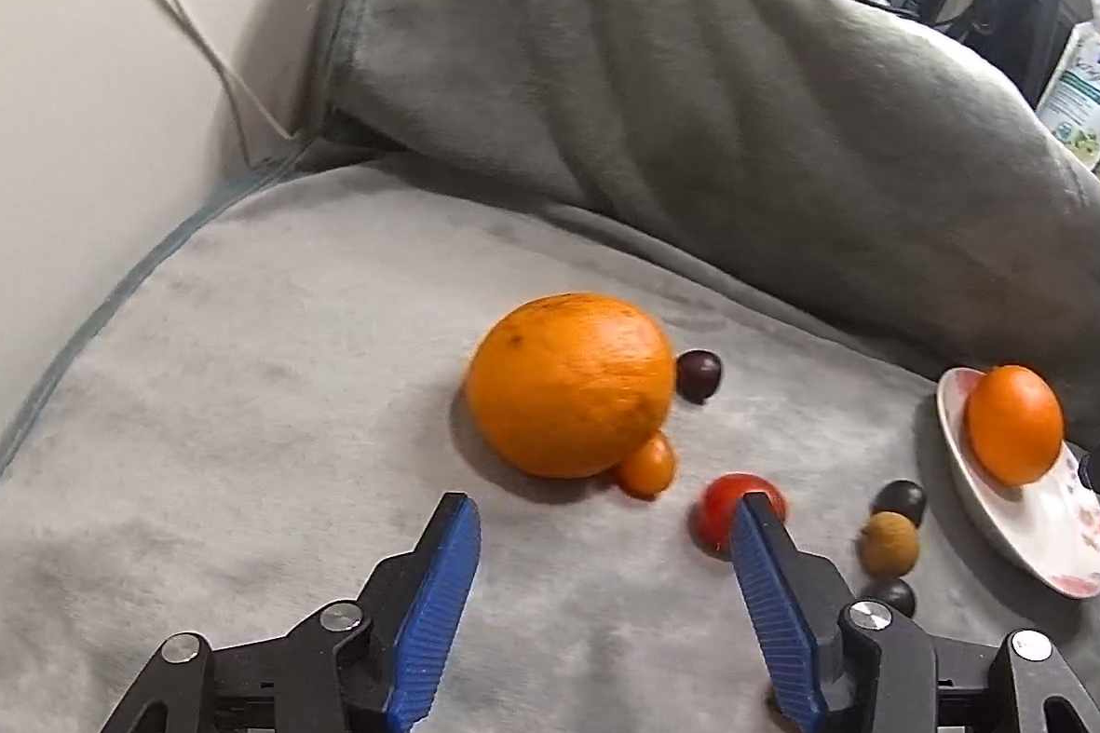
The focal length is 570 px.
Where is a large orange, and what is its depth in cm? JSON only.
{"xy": [571, 385], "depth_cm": 17.0}
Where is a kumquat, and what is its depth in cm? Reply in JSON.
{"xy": [646, 466], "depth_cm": 20.8}
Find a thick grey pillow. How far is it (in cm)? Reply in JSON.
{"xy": [710, 64], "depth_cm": 26.0}
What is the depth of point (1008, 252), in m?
0.29
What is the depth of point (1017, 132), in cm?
25.3
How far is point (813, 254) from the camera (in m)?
0.32
